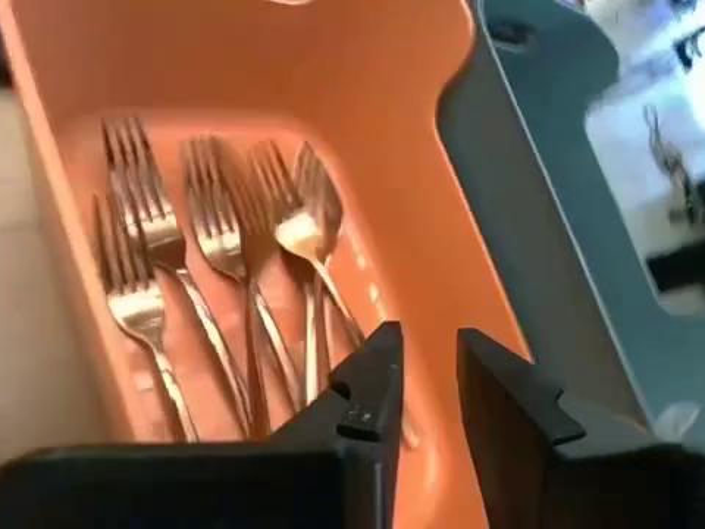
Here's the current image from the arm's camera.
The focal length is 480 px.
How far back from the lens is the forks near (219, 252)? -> 22.3cm from the camera.
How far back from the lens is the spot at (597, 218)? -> 35.8cm from the camera.
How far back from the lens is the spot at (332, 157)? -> 28.7cm from the camera.
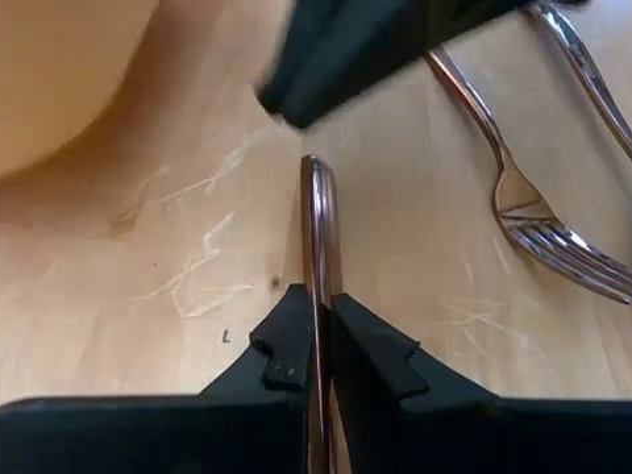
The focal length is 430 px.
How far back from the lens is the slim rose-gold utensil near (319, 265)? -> 10.5cm from the camera.
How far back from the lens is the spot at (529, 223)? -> 11.9cm from the camera.
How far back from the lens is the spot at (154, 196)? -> 10.9cm from the camera.
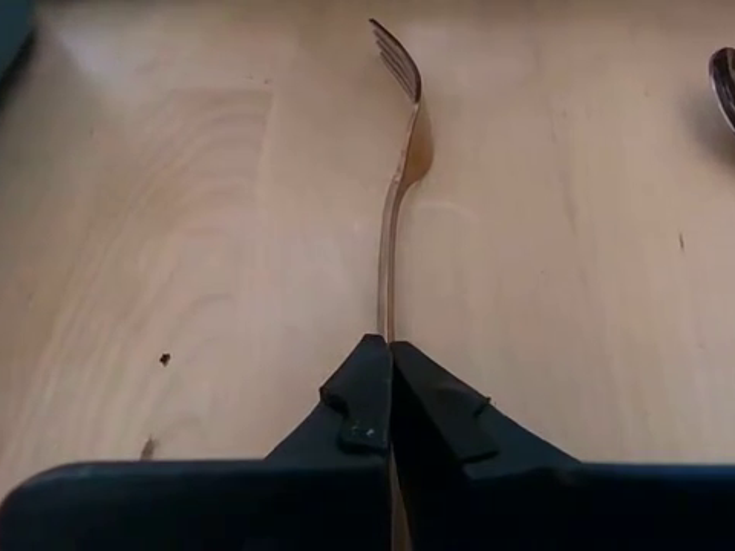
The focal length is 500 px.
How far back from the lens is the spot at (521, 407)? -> 12.4cm from the camera.
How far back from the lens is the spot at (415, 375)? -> 8.6cm from the camera.
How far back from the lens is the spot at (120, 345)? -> 14.2cm from the camera.
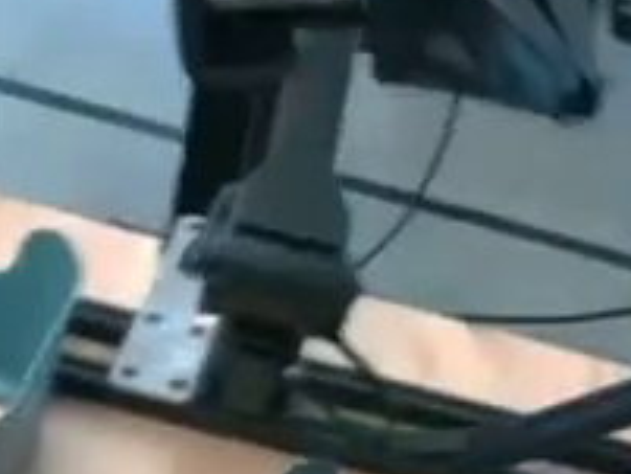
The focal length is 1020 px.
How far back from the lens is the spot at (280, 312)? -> 56.4cm from the camera.
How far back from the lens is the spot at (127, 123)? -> 245.2cm from the camera.
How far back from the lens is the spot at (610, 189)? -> 263.0cm from the camera.
